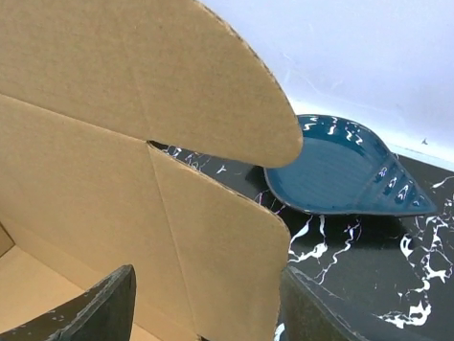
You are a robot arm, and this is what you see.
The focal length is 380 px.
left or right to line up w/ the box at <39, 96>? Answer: left
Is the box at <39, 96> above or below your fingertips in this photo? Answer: above
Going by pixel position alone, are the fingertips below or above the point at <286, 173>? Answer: below
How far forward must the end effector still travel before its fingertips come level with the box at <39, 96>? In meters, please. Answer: ~0.06 meters
